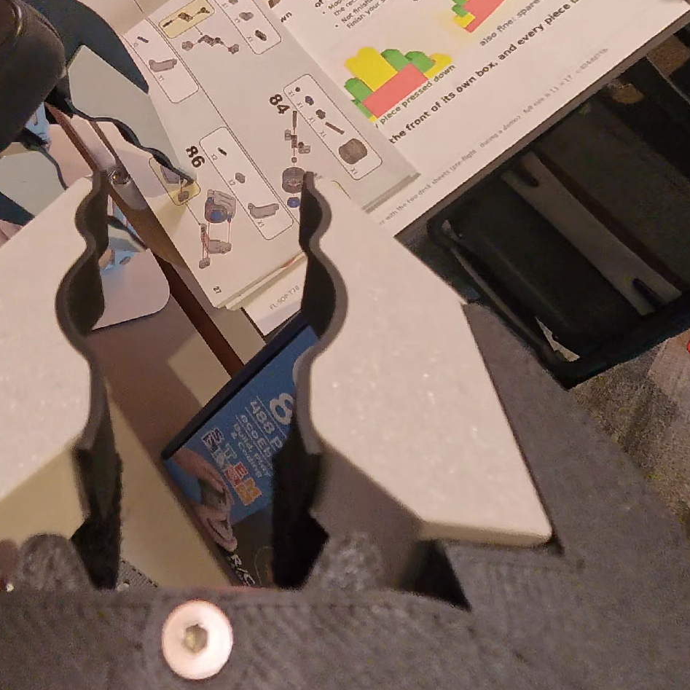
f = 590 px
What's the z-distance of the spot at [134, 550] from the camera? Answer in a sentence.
The camera is 38.9 centimetres from the spot at [134, 550].

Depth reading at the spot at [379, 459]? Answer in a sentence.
The depth is 7.5 centimetres.

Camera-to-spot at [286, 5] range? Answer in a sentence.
I'd say 32.6 centimetres.

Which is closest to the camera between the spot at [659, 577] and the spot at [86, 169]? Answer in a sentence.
The spot at [659, 577] is nearer the lens.

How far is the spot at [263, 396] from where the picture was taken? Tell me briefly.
32.9 centimetres, roughly.

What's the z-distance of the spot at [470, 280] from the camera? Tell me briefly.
152.8 centimetres.

